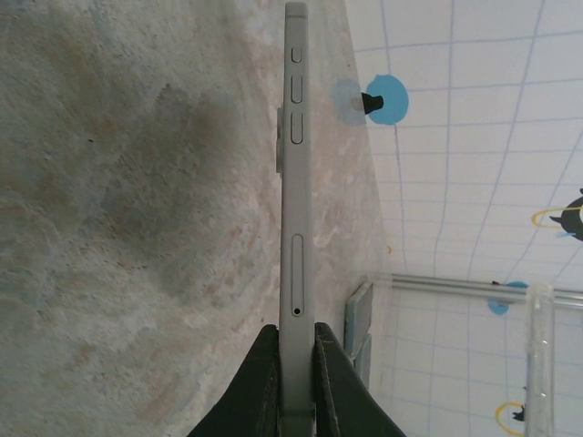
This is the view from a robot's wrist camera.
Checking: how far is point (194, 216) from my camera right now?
roughly 0.153 meters
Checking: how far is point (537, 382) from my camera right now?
roughly 0.810 meters
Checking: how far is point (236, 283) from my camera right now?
roughly 0.188 meters
